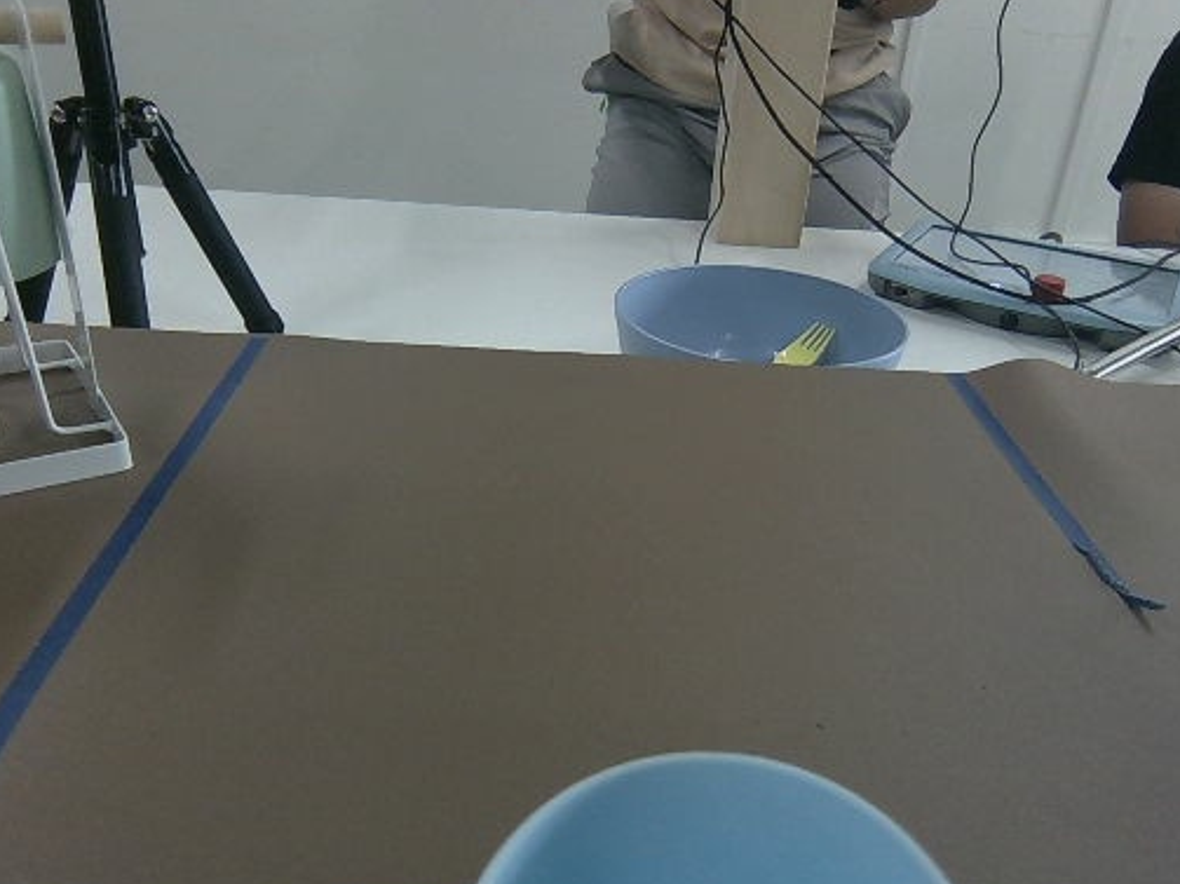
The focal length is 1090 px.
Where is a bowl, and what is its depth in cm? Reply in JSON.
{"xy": [740, 315], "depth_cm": 80.0}
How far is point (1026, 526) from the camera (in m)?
0.492
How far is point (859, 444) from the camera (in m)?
0.549
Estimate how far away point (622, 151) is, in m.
1.448
